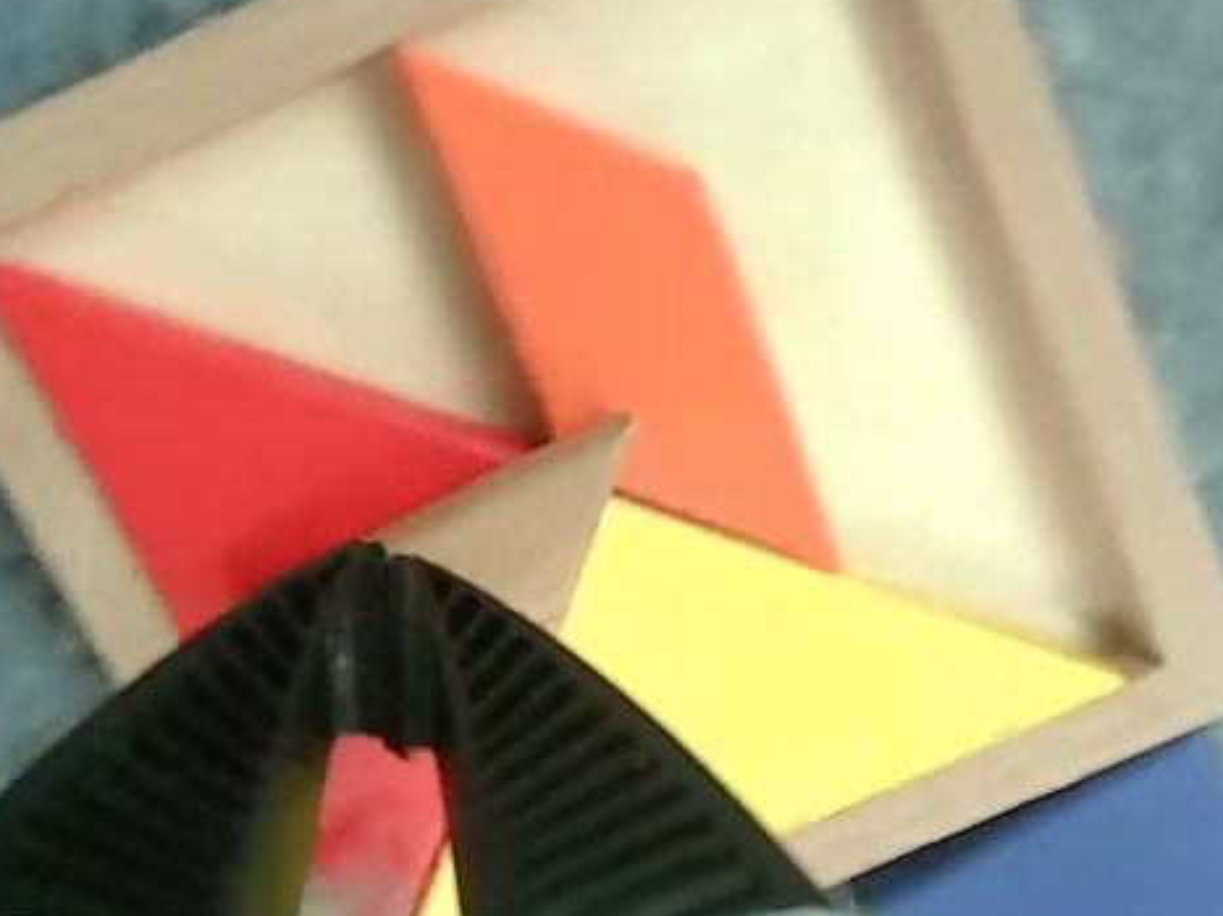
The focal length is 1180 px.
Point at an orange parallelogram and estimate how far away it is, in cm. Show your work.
Location: (615, 282)
Edge pixels: (517, 354), (732, 264)
Apparent size = sqrt((732 - 517)^2 + (354 - 264)^2) = 233 px
Real size: about 2.5 cm
Distance = focal length * real size / apparent size = 1180 * 2.5 / 233 = 12.7 cm
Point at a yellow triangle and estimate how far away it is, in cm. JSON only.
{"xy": [799, 678], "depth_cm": 13.3}
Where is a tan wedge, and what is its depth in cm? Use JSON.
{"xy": [515, 502], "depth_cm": 12.4}
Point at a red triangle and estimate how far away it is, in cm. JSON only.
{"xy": [198, 452], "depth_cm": 12.5}
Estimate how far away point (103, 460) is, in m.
0.124
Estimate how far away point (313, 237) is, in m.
0.127
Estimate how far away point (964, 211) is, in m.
0.130
